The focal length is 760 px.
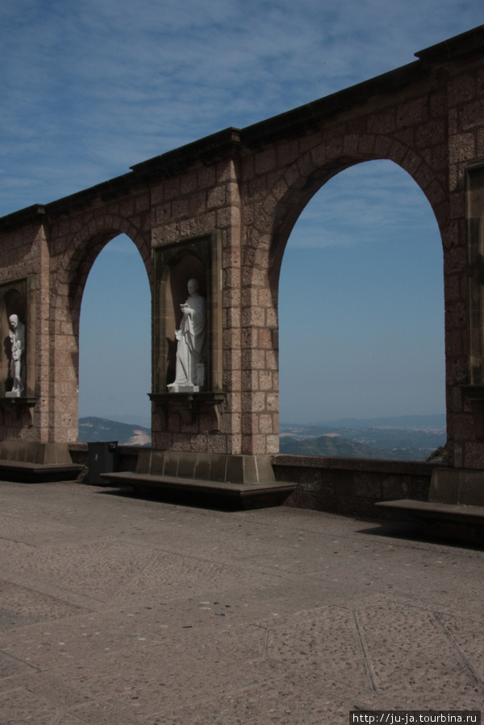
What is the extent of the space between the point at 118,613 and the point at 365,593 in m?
1.53

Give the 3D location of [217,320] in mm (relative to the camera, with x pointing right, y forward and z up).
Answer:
(-296, 9195, 510)

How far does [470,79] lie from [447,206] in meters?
1.12

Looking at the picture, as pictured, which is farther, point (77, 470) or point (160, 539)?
point (77, 470)

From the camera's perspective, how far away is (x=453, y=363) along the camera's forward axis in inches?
271

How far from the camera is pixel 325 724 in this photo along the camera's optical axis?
2824 millimetres

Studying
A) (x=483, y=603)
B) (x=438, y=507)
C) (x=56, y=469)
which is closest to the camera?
(x=483, y=603)

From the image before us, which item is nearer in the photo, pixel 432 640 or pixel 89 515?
pixel 432 640

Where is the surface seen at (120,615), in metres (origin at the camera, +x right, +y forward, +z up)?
(-0.68, 4.28, -1.42)

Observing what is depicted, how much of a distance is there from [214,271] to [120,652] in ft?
20.0

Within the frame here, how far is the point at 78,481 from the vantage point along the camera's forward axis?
12312 millimetres

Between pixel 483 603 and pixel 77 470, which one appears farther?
pixel 77 470

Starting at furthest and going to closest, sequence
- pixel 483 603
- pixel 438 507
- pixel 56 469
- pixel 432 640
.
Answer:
pixel 56 469 > pixel 438 507 > pixel 483 603 > pixel 432 640

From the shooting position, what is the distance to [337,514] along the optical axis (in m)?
8.12

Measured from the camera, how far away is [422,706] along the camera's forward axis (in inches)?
118

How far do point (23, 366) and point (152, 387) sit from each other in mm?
3774

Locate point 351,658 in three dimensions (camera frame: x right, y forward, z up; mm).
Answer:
(507, 3537, -1374)

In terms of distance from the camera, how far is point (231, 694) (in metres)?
3.12

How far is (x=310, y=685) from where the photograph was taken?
3215mm

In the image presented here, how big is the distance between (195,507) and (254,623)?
488cm

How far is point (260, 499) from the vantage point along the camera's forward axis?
8.65 meters

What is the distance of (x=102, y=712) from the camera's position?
116 inches

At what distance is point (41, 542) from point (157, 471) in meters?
3.49
